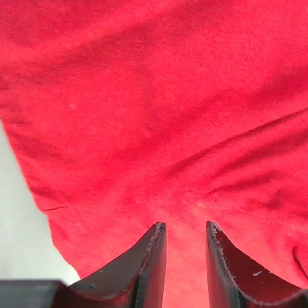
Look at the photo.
How far forward until the jaws are level with the red cloth at (x=226, y=103)? (Unit: centimetres)
=> 5.5 cm
To center the gripper on the red cloth at (x=226, y=103), go left or right?
=> right
